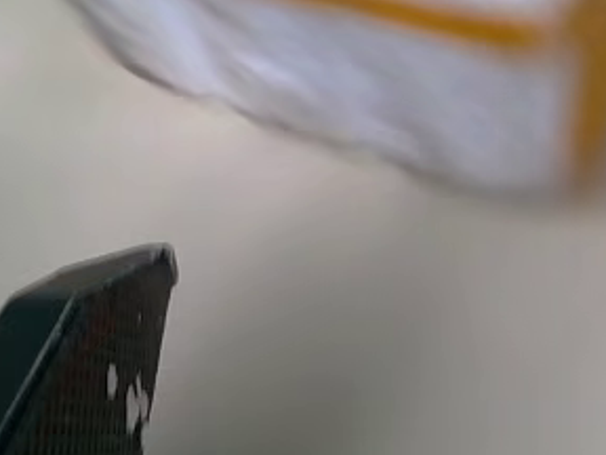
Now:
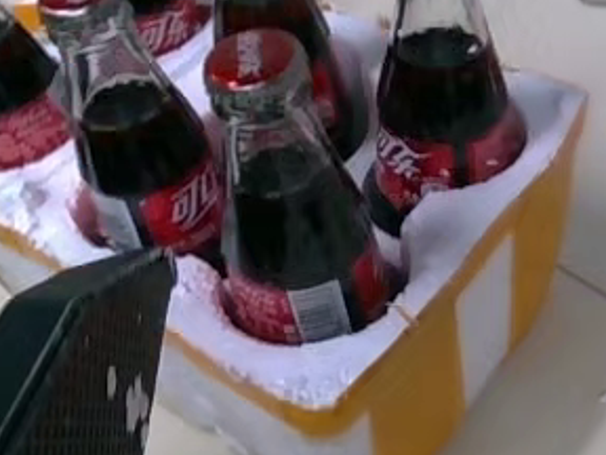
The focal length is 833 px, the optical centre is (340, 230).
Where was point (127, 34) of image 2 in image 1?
out of view
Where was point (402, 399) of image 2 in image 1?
[590, 25]
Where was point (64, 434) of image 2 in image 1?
on the gripper
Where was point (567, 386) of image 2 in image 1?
out of view
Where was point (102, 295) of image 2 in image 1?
on the gripper
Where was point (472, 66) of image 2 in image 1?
out of view
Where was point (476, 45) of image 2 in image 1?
out of view
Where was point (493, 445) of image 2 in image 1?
out of view
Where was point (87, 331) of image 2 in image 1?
on the gripper
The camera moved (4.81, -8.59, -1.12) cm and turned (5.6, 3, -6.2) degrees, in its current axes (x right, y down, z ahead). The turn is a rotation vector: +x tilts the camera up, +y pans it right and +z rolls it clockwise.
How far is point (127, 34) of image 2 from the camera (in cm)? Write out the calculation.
Match in image 1: out of view, so can't triangulate
Depth by eye ≈ 27.4 cm
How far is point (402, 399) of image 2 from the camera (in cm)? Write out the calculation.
Match in image 1: (590, 25)
Lens distortion: small
With the camera's turn undone = (590, 25) rotated by (-5.6, -3, 6.2) degrees = (555, 137)
Disparity in y = 137 − 399 = -262 px
Pixels from centre = 137 − 230 = -93 px
Depth = (focal length × move down − pixels from centre × move ahead) ÷ disparity = (833 × (-8.59) − (-93) × (-1.12)) ÷ (-262) = (-7155.47 − 104.16) ÷ (-262) = -7259.63 ÷ (-262) = 27.7 cm
